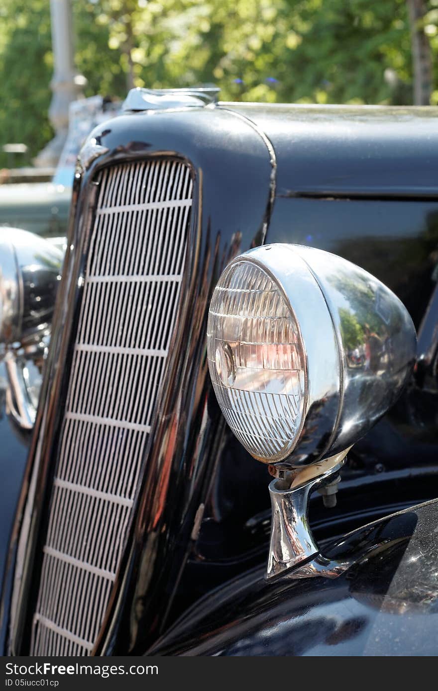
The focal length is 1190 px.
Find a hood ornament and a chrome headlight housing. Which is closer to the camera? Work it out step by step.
Hood ornament: pixel (170, 98), depth ≈ 166.1 cm
Chrome headlight housing: pixel (305, 352), depth ≈ 118.0 cm
Compare the depths: 118.0 < 166.1
Closer to the camera: chrome headlight housing
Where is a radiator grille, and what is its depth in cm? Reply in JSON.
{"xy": [111, 393], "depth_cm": 157.3}
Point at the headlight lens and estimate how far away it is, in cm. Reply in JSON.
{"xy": [256, 361], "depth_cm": 122.0}
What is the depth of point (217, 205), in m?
1.43
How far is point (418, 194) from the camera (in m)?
1.46
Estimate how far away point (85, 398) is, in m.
1.62
